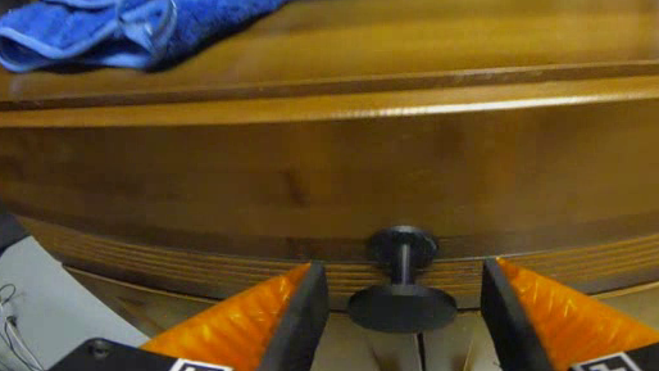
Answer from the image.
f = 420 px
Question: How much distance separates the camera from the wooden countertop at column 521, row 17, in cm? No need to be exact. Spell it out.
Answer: fifteen centimetres

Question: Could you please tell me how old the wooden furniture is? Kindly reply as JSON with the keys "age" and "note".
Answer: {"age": null, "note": "I'm afraid the age of the furniture can't be told from this photo."}

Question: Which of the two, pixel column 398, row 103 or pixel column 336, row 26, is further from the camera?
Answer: pixel column 336, row 26

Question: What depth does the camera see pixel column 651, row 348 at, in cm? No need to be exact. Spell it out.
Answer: six centimetres

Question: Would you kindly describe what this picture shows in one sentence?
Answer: A gripper with orange and black fingers is positioned around a black knob on a piece of brown wooden furniture, with a blue cloth lying on top.

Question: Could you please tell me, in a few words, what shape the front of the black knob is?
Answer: Round and flat, like a disc.

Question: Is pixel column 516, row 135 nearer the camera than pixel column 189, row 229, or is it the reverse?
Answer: pixel column 516, row 135

